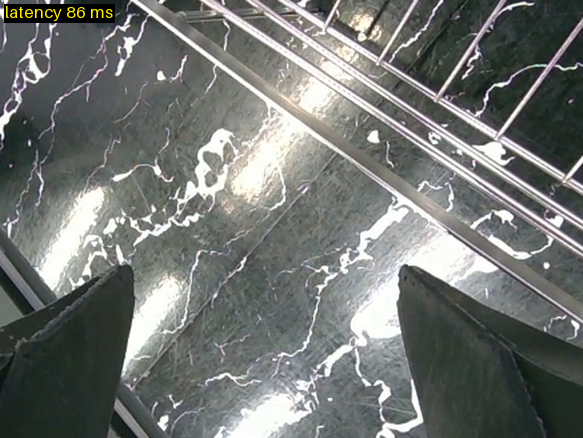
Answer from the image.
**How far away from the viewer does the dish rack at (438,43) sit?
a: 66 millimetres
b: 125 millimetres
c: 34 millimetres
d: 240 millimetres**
d: 240 millimetres

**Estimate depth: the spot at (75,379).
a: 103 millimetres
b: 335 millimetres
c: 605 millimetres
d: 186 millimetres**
a: 103 millimetres

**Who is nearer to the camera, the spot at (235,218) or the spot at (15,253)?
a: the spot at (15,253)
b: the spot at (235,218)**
b: the spot at (235,218)

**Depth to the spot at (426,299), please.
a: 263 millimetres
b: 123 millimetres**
b: 123 millimetres

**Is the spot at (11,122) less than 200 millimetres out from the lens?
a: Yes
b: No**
b: No

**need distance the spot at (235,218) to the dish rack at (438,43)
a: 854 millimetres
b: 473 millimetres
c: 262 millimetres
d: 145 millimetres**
d: 145 millimetres

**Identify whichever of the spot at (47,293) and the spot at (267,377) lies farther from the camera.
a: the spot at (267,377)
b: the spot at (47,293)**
b: the spot at (47,293)

